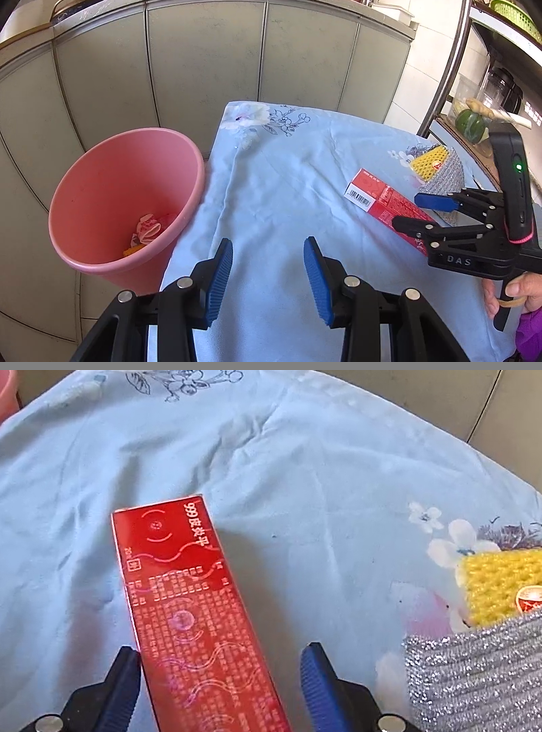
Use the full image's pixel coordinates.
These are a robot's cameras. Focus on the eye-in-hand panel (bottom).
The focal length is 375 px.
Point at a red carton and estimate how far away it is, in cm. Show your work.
Position in the image: (212, 678)
Edge pixels: (149, 693), (260, 652)
Size in the image = sqrt((260 - 149)^2 + (693 - 652)^2) = 118 px
True size: about 3.9 cm
Distance = focal length * true size / size in the image = 375 * 3.9 / 118 = 12.4 cm
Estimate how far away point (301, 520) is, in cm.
18.4
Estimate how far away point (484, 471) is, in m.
0.196
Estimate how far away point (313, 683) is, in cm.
10.7
